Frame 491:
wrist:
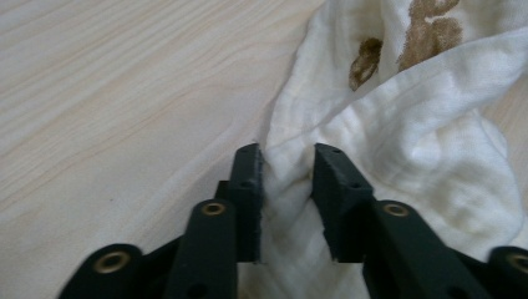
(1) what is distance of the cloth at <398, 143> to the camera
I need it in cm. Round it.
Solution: About 9 cm.
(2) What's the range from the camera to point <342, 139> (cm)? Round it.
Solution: About 10 cm.
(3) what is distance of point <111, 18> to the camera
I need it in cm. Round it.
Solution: About 15 cm.
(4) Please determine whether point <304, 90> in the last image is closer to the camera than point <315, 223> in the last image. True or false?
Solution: False.
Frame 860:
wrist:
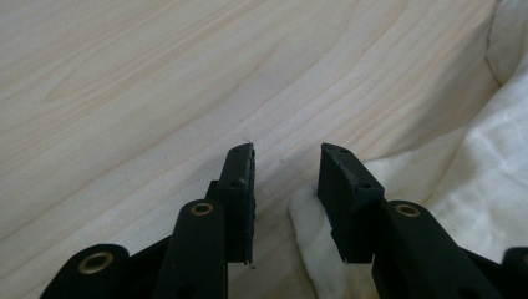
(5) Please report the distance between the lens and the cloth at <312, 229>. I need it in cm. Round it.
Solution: About 11 cm.
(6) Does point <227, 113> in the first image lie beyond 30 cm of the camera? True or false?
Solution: False.
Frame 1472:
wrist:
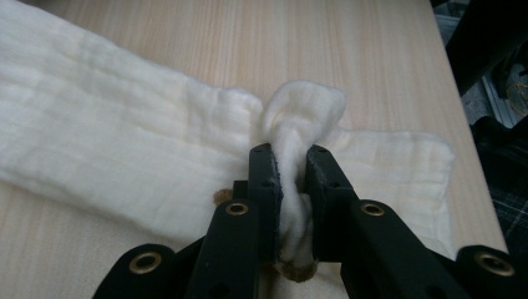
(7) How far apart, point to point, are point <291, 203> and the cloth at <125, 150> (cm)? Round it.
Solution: About 6 cm.
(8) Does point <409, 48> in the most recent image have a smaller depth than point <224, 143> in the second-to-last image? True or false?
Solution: False.
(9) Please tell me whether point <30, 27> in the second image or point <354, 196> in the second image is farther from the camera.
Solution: Point <30, 27> in the second image.
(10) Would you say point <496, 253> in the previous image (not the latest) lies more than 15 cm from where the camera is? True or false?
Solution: False.
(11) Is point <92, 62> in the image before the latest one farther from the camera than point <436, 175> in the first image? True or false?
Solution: True.
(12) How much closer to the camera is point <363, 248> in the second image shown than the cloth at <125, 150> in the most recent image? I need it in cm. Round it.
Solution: 2 cm.
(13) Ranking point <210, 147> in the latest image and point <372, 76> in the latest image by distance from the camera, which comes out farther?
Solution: Point <372, 76> in the latest image.
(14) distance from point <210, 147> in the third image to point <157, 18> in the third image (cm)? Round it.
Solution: About 10 cm.
